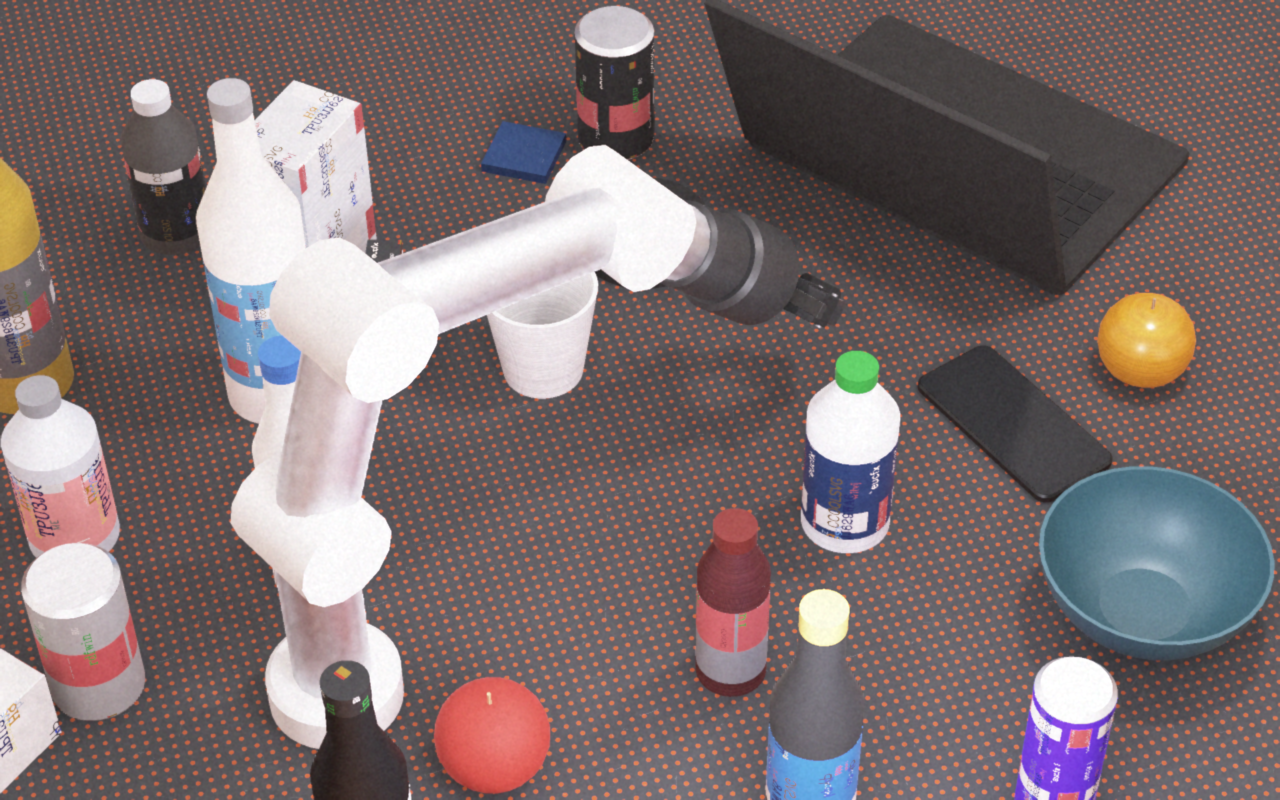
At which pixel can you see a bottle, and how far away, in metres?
(816, 710), 1.574 metres

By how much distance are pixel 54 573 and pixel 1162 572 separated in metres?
0.79

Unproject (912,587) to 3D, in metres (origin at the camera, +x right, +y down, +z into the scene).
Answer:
(0.199, 0.137, 1.845)

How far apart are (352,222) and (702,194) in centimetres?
30.5

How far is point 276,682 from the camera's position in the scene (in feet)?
5.73

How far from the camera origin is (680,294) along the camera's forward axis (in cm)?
205.7

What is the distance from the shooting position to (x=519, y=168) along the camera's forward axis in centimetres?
215.1

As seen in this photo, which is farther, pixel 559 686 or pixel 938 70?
pixel 938 70

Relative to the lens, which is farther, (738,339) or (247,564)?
(738,339)

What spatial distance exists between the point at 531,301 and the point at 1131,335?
0.47 m

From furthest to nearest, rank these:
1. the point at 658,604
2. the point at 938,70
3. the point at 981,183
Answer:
the point at 938,70
the point at 981,183
the point at 658,604

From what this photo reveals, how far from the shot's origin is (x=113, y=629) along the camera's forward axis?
5.610ft

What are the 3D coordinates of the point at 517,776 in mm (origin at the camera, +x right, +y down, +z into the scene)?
(-82, 251, 1688)

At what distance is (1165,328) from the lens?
1.94m

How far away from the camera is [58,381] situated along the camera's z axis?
6.462 ft

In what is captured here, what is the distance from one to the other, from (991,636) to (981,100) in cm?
58.4

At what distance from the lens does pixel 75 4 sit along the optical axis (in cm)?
232.6

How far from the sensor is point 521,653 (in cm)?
180.5
